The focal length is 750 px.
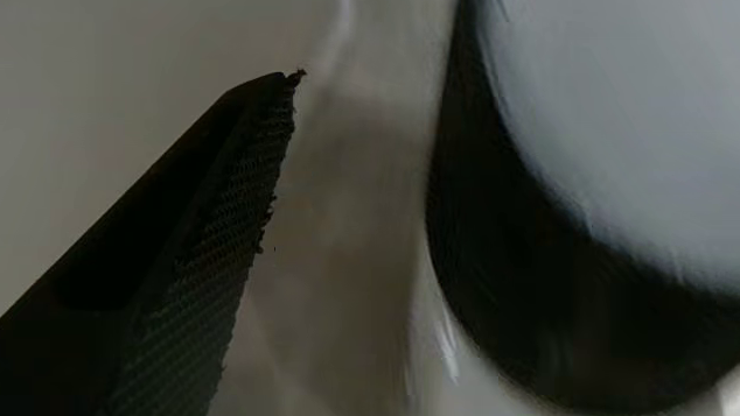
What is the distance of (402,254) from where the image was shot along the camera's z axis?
0.28 m

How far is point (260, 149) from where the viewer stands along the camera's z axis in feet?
0.36

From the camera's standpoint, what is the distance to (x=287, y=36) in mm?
318

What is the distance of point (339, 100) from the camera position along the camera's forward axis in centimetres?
31.2

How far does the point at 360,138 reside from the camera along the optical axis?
305mm
